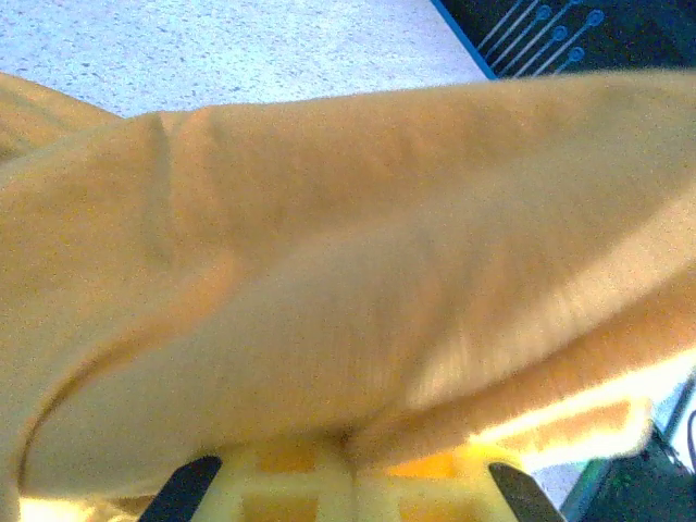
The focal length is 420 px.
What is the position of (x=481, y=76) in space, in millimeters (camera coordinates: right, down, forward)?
(186, -257, 588)

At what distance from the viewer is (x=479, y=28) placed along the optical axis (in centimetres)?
63.0

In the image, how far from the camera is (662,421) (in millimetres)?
429

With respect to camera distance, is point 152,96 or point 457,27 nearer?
point 152,96

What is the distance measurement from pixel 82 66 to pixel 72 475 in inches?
11.80

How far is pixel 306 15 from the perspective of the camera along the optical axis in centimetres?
45.1

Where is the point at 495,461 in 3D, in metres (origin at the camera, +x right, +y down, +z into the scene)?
(0.022, 0.030, 0.062)

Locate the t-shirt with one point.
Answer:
[359, 283]

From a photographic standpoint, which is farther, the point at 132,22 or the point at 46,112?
the point at 132,22

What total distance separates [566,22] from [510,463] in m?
0.65

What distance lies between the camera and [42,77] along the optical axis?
0.908 ft

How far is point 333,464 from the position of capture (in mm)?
62

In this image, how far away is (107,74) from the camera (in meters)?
0.30

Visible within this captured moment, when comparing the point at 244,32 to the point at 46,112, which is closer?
the point at 46,112

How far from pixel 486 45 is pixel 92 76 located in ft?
1.80

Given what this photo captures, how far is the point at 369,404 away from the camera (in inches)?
2.91

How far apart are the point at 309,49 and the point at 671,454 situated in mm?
531

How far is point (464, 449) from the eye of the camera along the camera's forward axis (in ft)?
0.22
